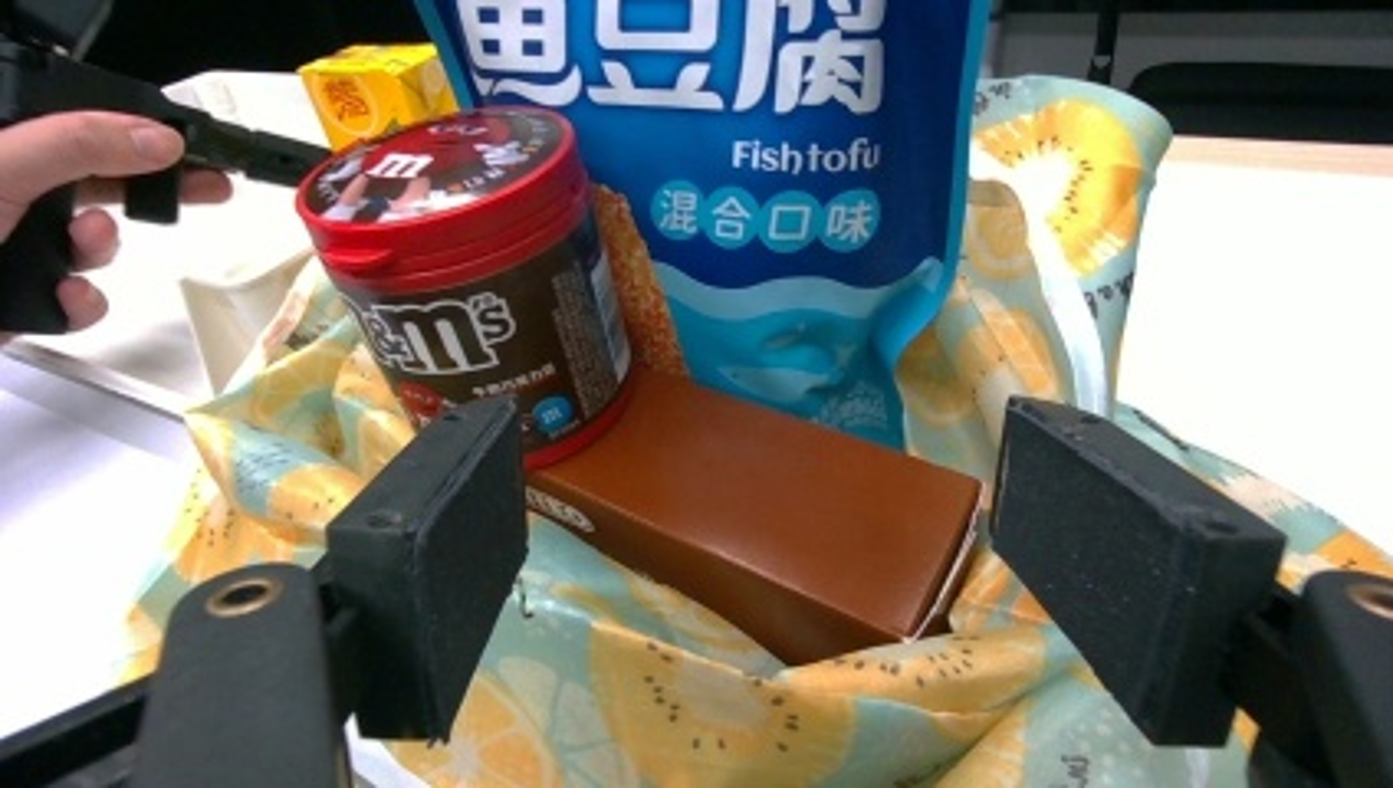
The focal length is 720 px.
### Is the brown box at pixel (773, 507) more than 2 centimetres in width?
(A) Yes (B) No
(A)

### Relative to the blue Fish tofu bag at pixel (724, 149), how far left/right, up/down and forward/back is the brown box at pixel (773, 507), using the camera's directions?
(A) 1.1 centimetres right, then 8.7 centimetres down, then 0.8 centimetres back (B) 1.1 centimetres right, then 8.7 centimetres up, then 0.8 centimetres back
(A)

